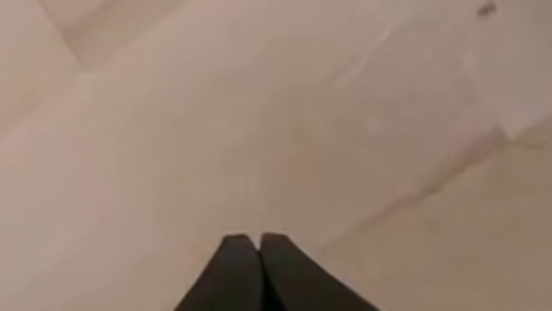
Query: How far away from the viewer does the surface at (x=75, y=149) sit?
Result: Roughly 21.3 centimeters.
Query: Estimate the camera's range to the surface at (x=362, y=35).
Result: Roughly 20.8 centimeters.
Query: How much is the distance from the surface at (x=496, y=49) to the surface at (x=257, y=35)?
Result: Roughly 7.3 centimeters.
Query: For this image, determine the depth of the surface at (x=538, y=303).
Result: Roughly 21.5 centimeters.
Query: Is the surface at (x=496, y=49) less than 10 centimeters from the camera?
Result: No.
